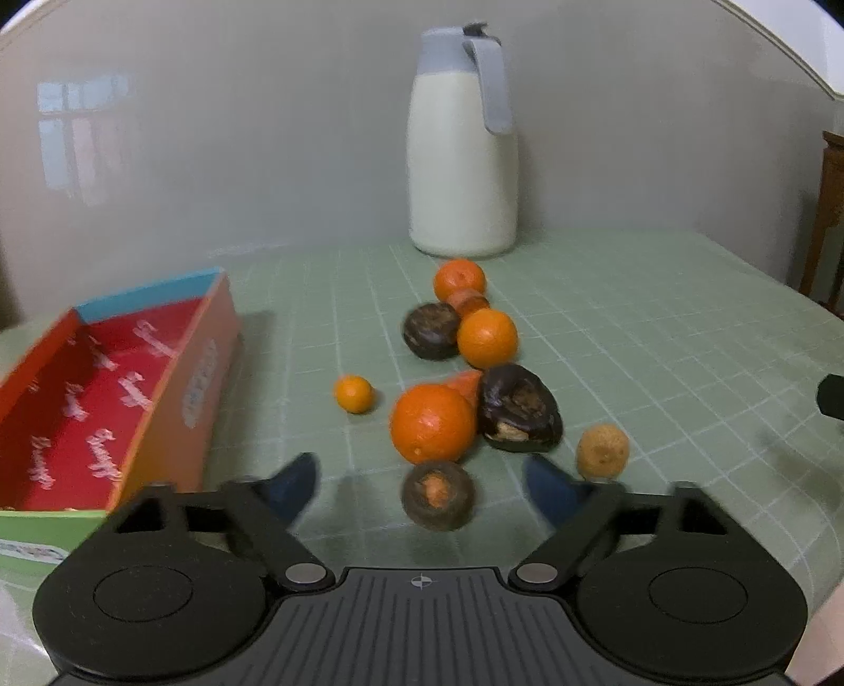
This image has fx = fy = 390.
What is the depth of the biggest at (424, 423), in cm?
17.2
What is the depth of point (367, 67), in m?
0.372
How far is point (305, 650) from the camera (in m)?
0.042
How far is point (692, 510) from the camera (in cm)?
7.6
